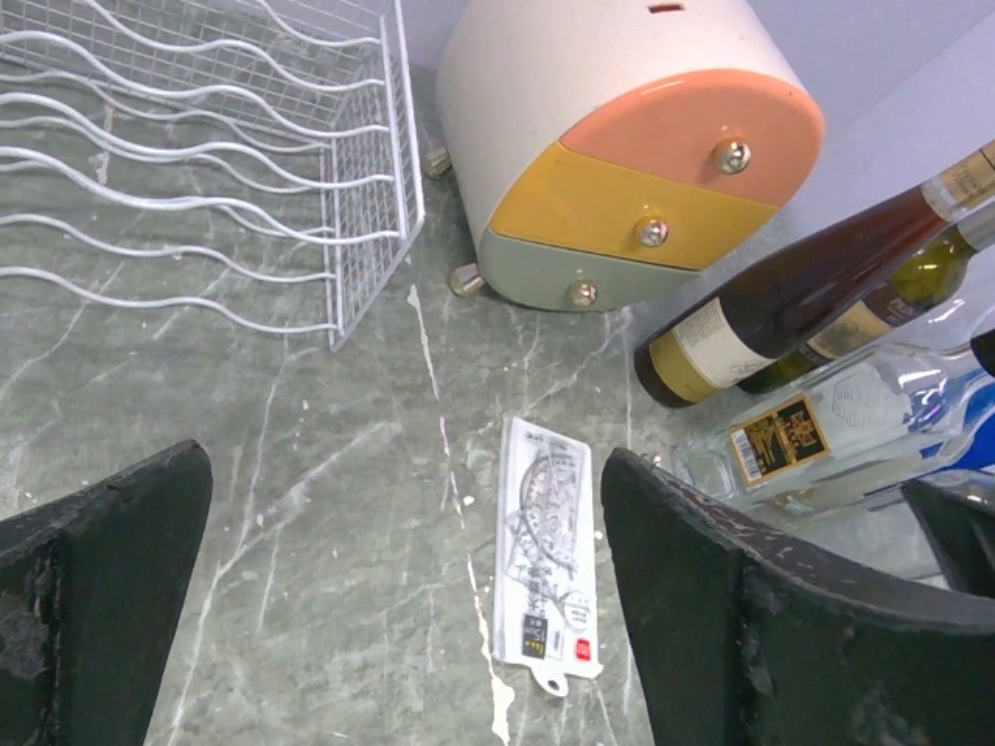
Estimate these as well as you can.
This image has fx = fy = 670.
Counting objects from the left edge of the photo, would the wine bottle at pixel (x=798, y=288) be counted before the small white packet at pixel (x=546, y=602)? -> no
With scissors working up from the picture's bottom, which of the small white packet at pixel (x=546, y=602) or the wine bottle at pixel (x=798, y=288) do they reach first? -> the small white packet
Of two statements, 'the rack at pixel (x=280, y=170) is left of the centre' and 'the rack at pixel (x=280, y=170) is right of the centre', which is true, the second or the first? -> the first
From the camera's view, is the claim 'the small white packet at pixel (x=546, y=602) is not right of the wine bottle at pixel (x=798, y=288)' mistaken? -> no
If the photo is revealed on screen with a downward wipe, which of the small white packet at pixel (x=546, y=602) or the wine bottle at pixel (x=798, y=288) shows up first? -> the wine bottle
